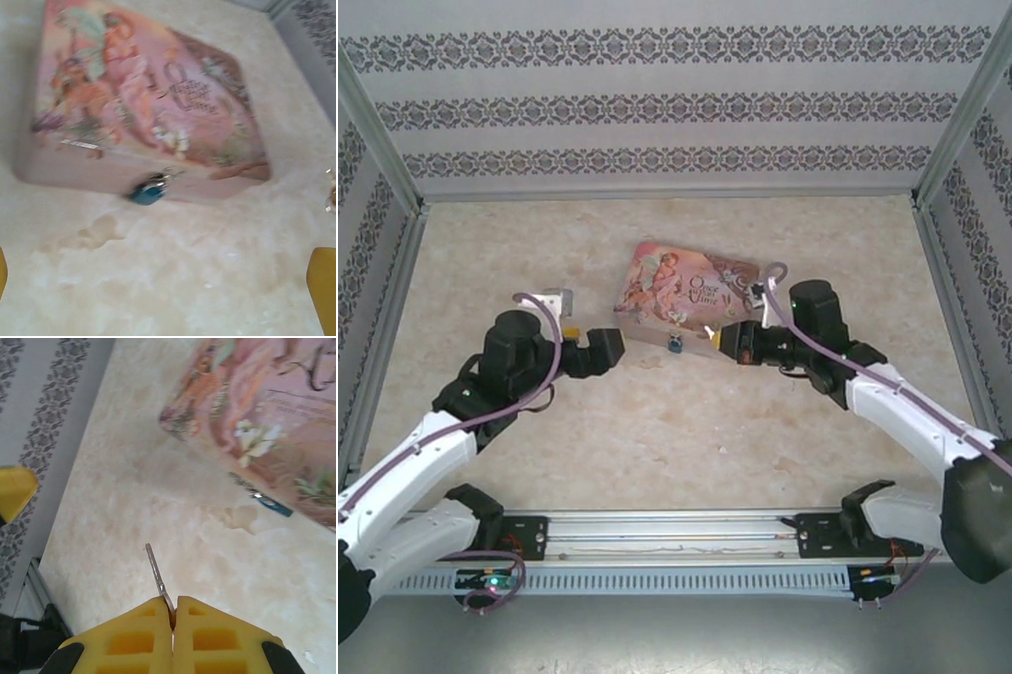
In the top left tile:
- How far is it from the fingertips to the padlock near <149, 190> (centimetres)? Number only.
= 19.8
